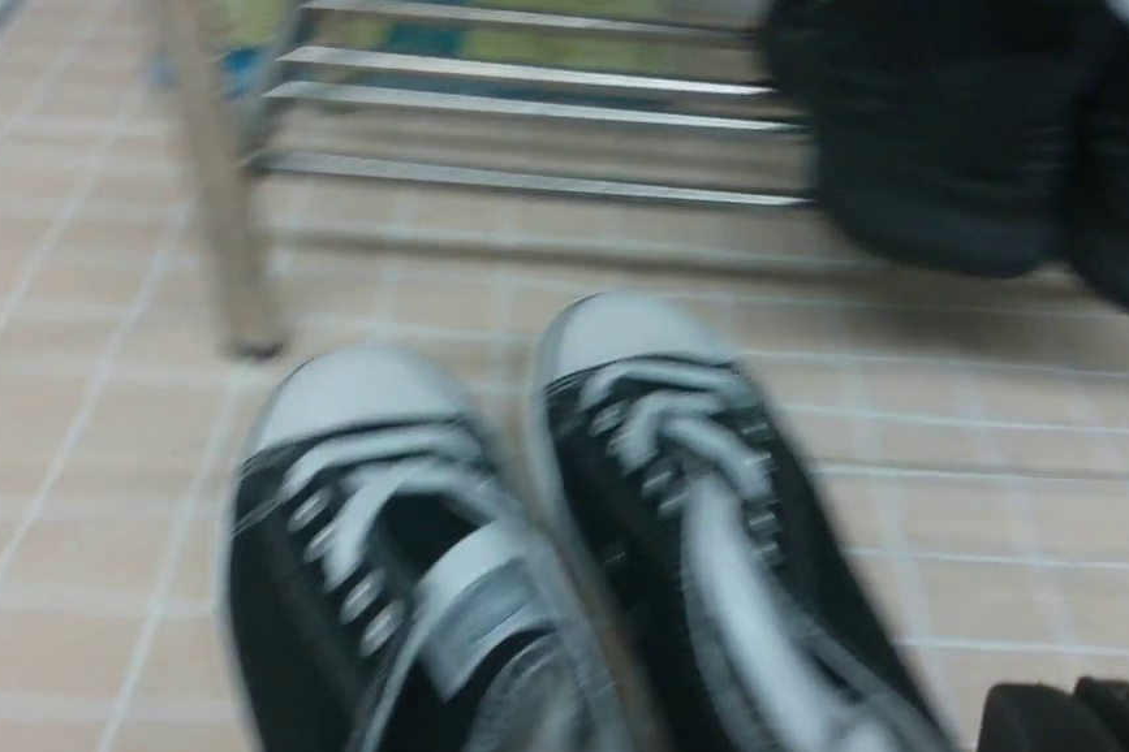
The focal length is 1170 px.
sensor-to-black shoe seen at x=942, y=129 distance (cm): 38.9
